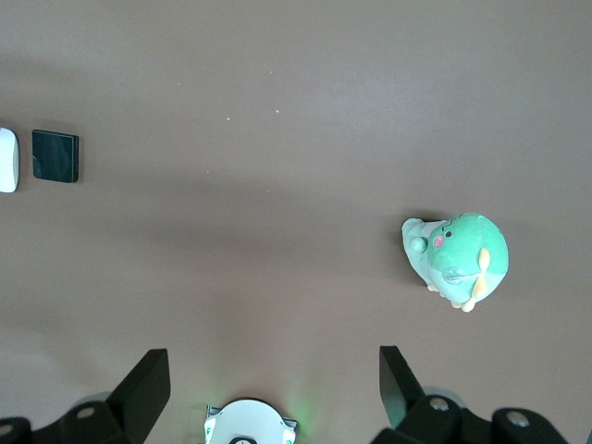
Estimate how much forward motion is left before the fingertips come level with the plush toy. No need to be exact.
294 millimeters
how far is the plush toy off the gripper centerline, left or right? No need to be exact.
Right 221 millimeters
